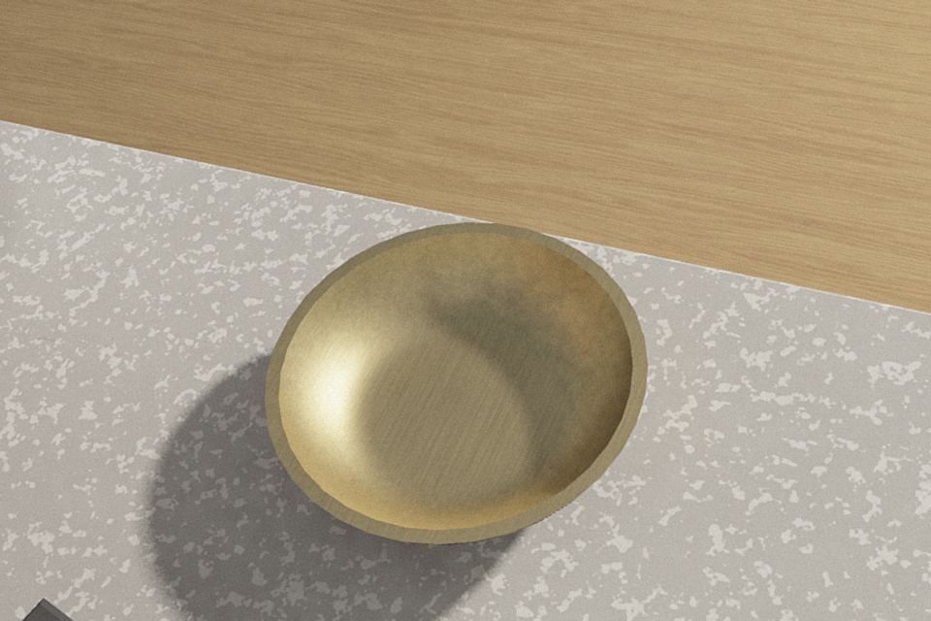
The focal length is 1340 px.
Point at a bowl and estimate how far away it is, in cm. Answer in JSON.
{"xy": [456, 383], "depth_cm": 28.9}
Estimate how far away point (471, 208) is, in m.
1.411
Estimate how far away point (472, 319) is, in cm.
29.8
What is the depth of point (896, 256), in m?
1.299
